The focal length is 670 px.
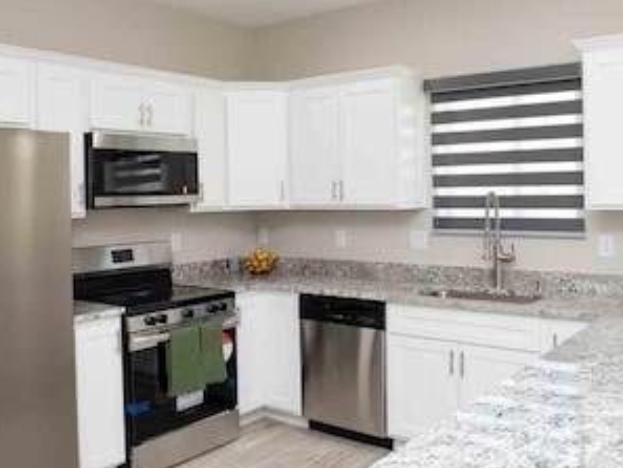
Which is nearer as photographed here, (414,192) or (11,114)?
(11,114)

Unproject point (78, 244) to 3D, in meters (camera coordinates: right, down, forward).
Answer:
(-1.37, 0.06, 3.95)

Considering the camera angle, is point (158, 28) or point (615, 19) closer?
point (615, 19)

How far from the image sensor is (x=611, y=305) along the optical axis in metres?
3.27

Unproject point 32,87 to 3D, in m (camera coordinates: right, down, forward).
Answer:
(-1.41, -0.75, 3.37)

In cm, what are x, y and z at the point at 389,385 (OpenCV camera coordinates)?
(44, 85, 379)

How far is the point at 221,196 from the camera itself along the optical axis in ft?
14.4

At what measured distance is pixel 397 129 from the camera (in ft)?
13.2

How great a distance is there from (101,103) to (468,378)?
8.13 ft

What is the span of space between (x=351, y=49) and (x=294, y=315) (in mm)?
1871

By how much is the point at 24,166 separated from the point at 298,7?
238cm

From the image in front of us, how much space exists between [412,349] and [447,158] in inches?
49.4

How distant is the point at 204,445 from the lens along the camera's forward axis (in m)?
3.84

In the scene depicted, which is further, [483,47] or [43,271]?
[483,47]

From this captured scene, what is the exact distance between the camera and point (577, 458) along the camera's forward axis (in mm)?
1313

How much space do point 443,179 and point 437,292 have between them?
76 cm

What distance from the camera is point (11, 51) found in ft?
10.7

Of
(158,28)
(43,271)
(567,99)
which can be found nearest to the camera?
(43,271)

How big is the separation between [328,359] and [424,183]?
49.2 inches

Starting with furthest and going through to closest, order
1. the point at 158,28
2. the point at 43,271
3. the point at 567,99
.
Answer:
1. the point at 158,28
2. the point at 567,99
3. the point at 43,271

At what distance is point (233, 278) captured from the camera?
467cm

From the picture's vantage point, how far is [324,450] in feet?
12.8

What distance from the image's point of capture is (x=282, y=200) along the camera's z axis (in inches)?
179
